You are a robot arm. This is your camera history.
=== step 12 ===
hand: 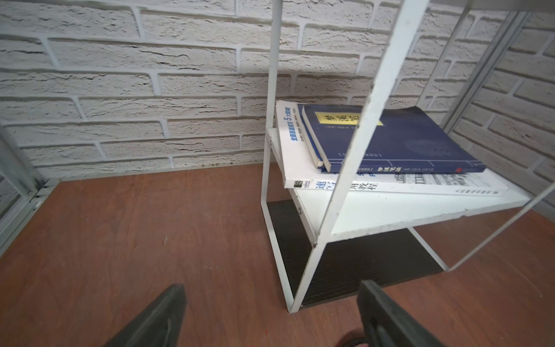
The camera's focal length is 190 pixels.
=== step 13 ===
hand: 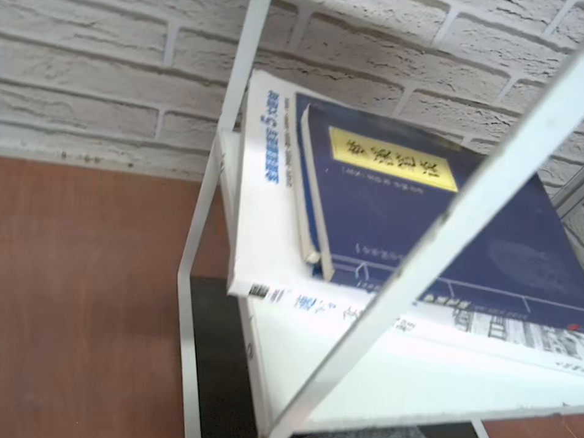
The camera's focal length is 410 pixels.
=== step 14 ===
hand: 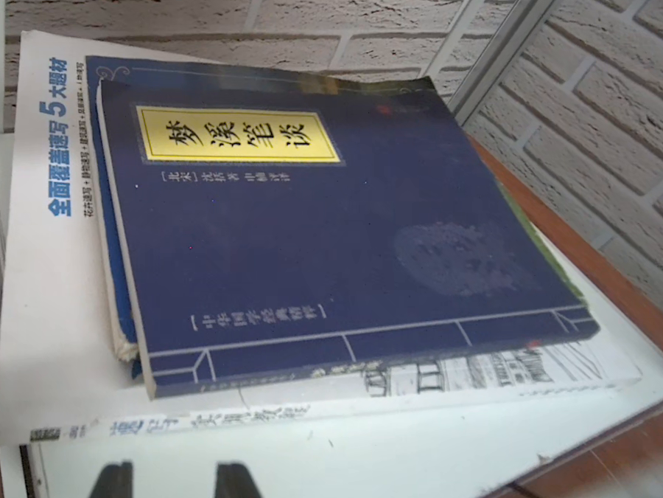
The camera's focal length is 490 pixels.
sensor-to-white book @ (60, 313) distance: 15cm
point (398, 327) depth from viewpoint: 19cm
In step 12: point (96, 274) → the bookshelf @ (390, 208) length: 41cm
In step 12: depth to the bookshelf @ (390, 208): 20cm
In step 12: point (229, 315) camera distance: 27cm
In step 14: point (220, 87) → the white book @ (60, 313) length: 13cm
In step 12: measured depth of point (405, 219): 19cm
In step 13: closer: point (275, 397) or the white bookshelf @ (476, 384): point (275, 397)
